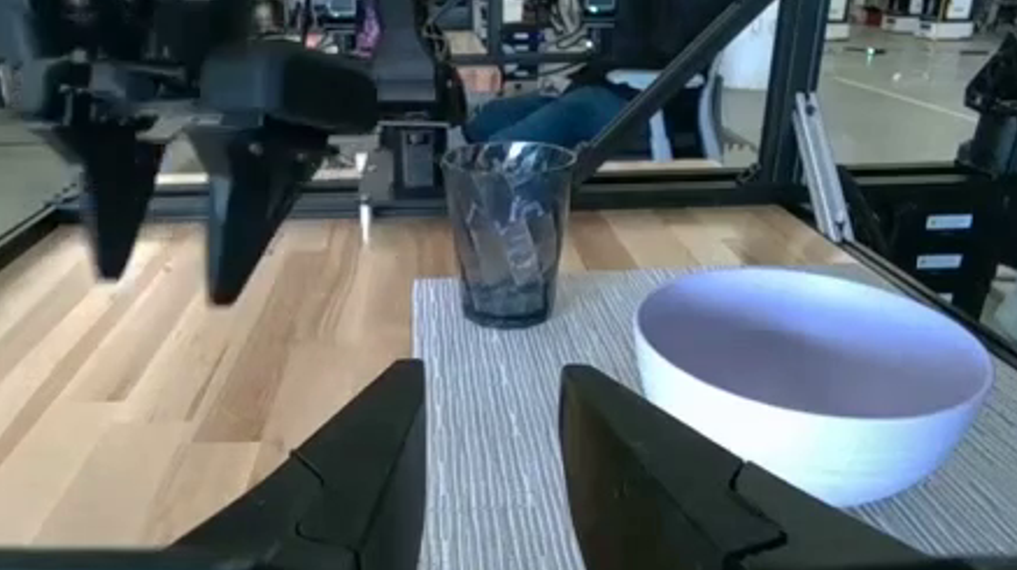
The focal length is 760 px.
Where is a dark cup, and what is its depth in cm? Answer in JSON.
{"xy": [508, 180], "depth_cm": 50.3}
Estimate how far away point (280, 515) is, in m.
0.063
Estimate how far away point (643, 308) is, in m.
0.401
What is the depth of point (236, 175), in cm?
28.2
